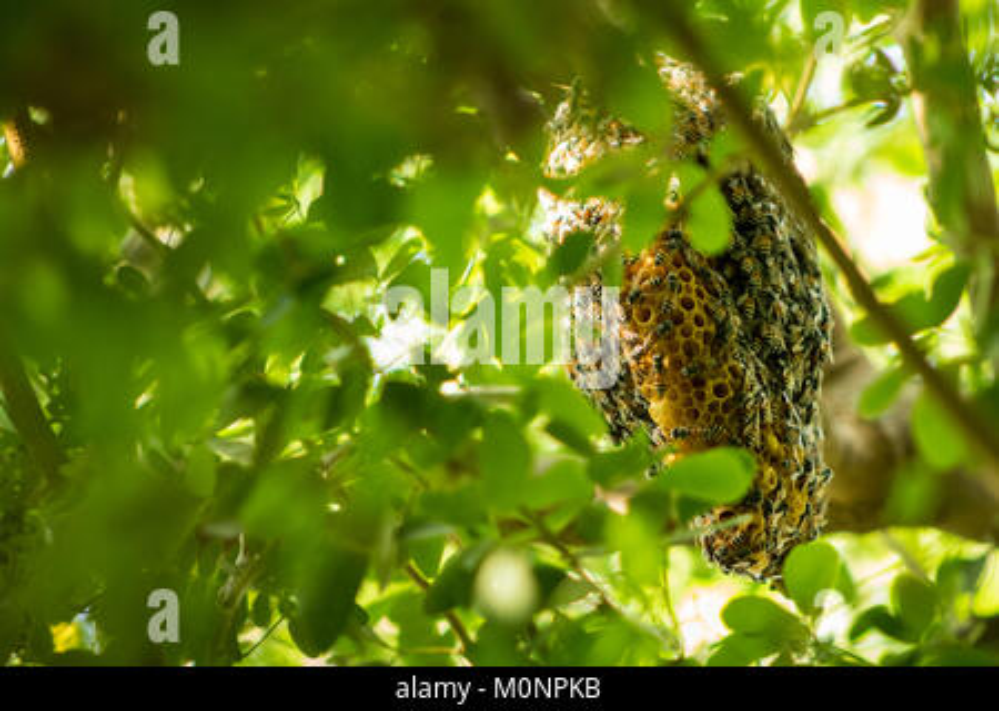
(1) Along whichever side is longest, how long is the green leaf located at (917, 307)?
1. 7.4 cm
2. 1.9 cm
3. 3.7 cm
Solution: 3. 3.7 cm
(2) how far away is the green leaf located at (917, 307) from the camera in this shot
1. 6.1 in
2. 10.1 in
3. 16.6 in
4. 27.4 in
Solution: 3. 16.6 in
